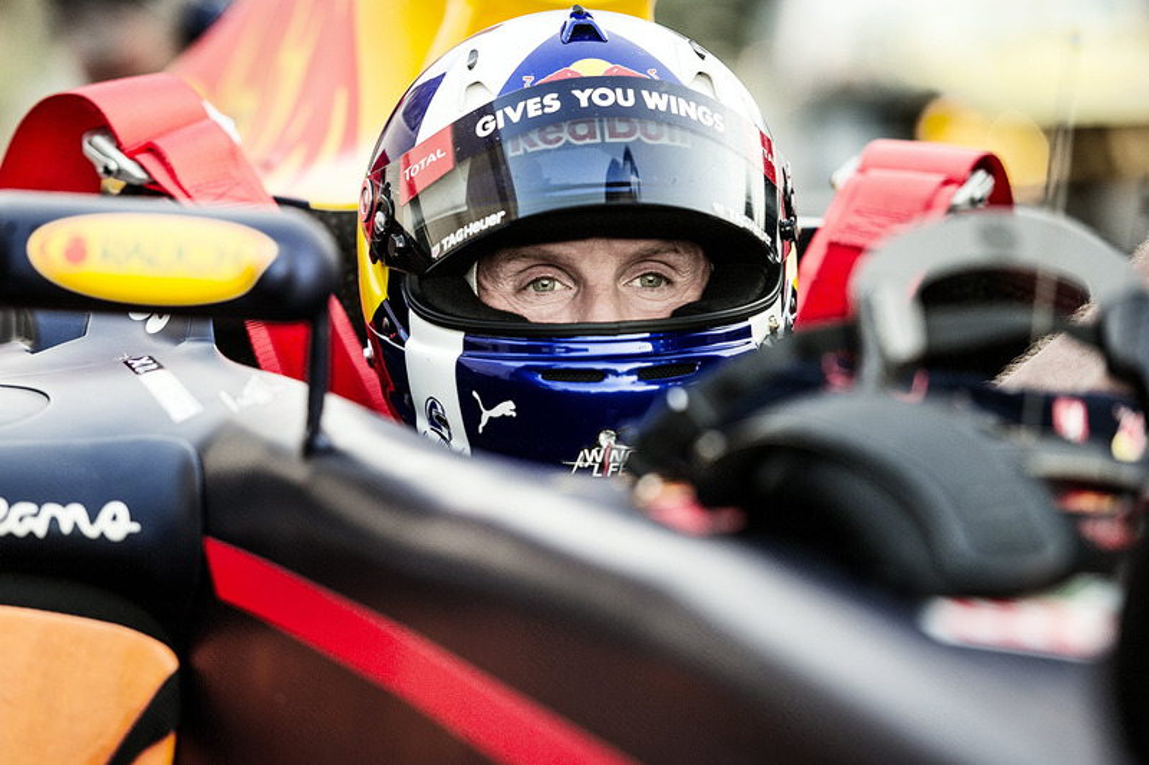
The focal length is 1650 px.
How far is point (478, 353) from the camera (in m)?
1.060
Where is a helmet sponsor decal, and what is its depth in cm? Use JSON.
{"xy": [599, 105], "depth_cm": 108.5}
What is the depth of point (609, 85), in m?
1.097
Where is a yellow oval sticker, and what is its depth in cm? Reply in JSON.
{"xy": [151, 256], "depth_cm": 72.5}
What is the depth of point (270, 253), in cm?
72.0
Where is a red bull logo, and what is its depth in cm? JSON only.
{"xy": [589, 72], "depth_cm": 111.3}
